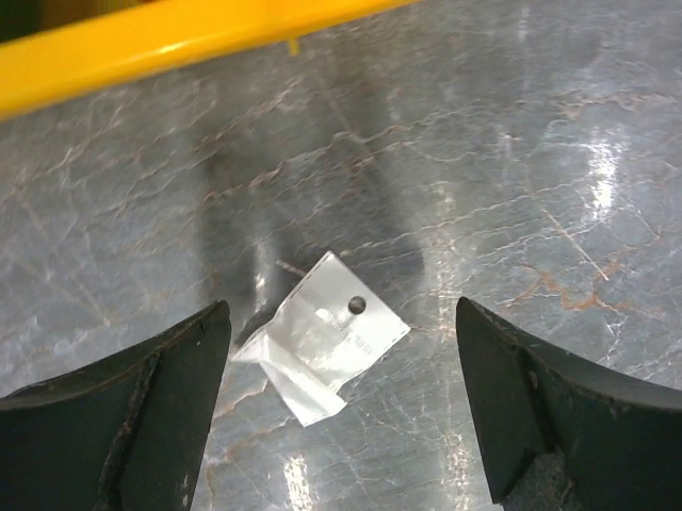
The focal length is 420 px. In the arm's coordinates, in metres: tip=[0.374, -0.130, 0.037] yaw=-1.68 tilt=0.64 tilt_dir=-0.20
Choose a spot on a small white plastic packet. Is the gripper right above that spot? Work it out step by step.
Small white plastic packet: at (333, 327)
Spot straight below the gripper: (337, 291)
Offset right in the image ~ -0.002 m
Offset up in the image ~ -0.015 m
Image right, in the arm's axes = (cos(yaw), sin(yaw)) = (cos(-1.68), sin(-1.68)) = (-0.109, -0.994)
Image up, in the arm's axes = (-sin(yaw), cos(yaw)) = (0.994, -0.109)
Move = offset right * image right + offset up * image up = -0.002 * (-0.109, -0.994) + (-0.015) * (0.994, -0.109) = (-0.015, 0.004) m
Target = tip + move = (0.374, -0.130) + (-0.015, 0.004) = (0.359, -0.126) m
Length of the move = sqrt((-0.015)**2 + 0.004**2) = 0.016 m
Lined up (within 0.02 m)? 0.016 < 0.02, so yes
